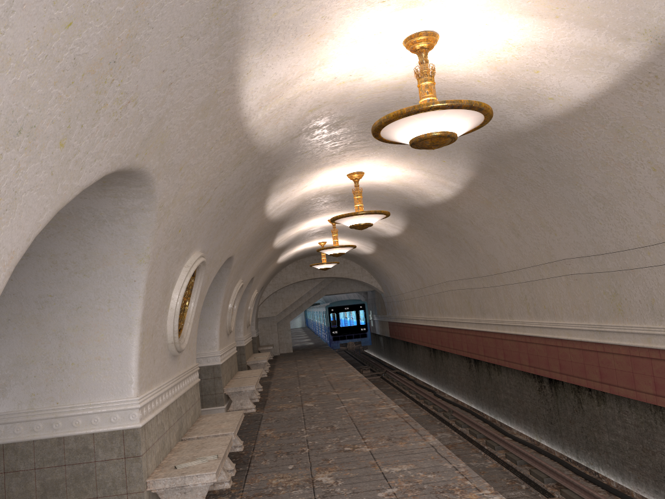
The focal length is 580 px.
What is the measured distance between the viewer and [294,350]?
26891 mm

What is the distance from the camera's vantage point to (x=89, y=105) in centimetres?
269

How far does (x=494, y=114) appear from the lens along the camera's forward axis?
21.2 ft

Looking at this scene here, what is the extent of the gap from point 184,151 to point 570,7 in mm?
3072

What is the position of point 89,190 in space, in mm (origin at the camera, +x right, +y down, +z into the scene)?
(-1712, -419, 4064)

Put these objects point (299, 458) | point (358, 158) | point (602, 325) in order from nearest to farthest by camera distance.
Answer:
point (299, 458) < point (602, 325) < point (358, 158)

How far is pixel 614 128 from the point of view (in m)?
5.58

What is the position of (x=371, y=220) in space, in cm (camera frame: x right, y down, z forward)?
(63, -47, 940)

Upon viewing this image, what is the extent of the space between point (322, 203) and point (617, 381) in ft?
20.9

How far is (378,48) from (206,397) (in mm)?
7972

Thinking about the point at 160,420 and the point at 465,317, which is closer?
the point at 160,420

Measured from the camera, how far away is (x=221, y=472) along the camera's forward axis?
20.7 ft

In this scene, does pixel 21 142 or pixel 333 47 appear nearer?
pixel 21 142

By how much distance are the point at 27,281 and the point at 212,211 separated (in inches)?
81.5

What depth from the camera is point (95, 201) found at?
424cm

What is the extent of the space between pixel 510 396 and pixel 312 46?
9.39 m

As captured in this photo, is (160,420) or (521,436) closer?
(160,420)

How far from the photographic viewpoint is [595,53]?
4.76 metres

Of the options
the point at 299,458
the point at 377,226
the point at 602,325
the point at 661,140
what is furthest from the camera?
the point at 377,226

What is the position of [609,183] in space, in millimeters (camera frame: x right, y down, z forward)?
(3060, -728, 6363)

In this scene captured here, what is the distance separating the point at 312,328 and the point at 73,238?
44.6 m

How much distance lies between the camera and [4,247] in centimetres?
248

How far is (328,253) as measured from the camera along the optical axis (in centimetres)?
1428
